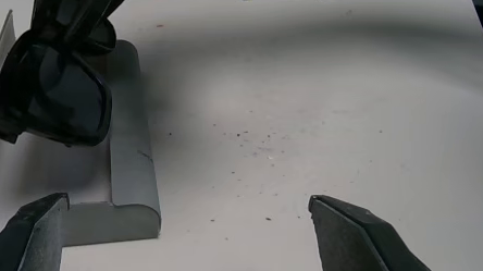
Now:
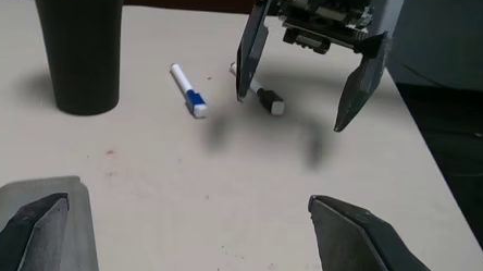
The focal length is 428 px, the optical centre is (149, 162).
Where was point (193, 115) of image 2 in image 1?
out of view
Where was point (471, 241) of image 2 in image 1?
out of view
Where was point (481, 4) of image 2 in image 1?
out of view
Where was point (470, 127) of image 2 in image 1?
out of view
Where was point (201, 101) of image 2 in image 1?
out of view
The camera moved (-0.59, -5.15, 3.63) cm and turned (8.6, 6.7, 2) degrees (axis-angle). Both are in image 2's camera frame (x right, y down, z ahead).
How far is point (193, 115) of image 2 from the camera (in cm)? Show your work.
In image 1: out of view, so can't triangulate
Depth by eye ≈ 38.0 cm
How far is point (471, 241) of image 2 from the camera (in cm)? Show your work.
In image 1: out of view, so can't triangulate
Depth by eye ≈ 24.9 cm
